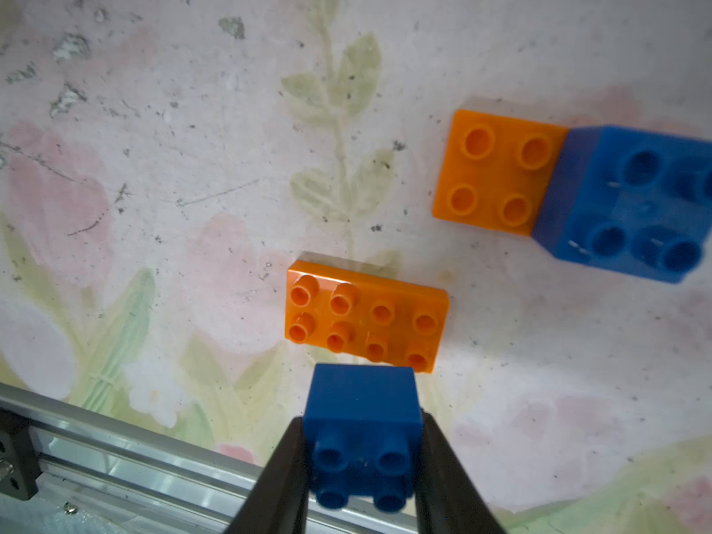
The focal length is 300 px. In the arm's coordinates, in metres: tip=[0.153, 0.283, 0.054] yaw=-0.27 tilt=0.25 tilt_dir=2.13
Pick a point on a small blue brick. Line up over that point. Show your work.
Small blue brick: at (363, 425)
Spot straight below the gripper: (359, 432)
Error right in the image ≈ 0.004 m
Error up in the image ≈ 0.013 m
Image right, in the arm's axes = (cos(yaw), sin(yaw)) = (cos(-0.27), sin(-0.27)) = (0.964, -0.267)
Image up, in the arm's axes = (-sin(yaw), cos(yaw)) = (0.267, 0.964)
Move = error right · image right + error up · image up = 0.004 · (0.964, -0.267) + 0.013 · (0.267, 0.964) = (0.007, 0.011) m
Target = tip + move = (0.153, 0.283) + (0.007, 0.011) = (0.160, 0.294) m
Length of the move = √(0.007² + 0.011²) = 0.013 m
Lined up before the move (within 0.02 m)? 0.013 < 0.02, so yes
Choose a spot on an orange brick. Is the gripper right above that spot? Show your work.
Orange brick: at (375, 317)
Spot straight below the gripper: (359, 432)
Error right in the image ≈ 0.001 m
Error up in the image ≈ 0.024 m
Image right, in the arm's axes = (cos(yaw), sin(yaw)) = (cos(-0.27), sin(-0.27)) = (0.964, -0.267)
Image up, in the arm's axes = (-sin(yaw), cos(yaw)) = (0.267, 0.964)
Move = error right · image right + error up · image up = 0.001 · (0.964, -0.267) + 0.024 · (0.267, 0.964) = (0.007, 0.023) m
Target = tip + move = (0.153, 0.283) + (0.007, 0.023) = (0.160, 0.306) m
Length of the move = √(0.007² + 0.023²) = 0.024 m
Lined up (within 0.02 m)? 0.024 ≥ 0.02, so no
